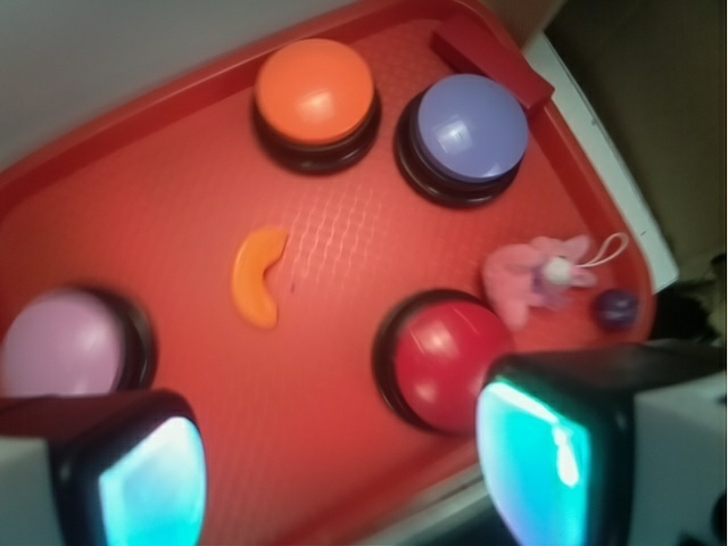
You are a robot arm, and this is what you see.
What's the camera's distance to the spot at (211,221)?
about 9.6 inches
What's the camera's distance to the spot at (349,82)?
about 8.8 inches
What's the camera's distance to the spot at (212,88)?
about 9.8 inches
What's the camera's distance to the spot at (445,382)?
about 8.1 inches
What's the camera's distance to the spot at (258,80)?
about 8.9 inches
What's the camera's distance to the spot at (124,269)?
about 9.3 inches
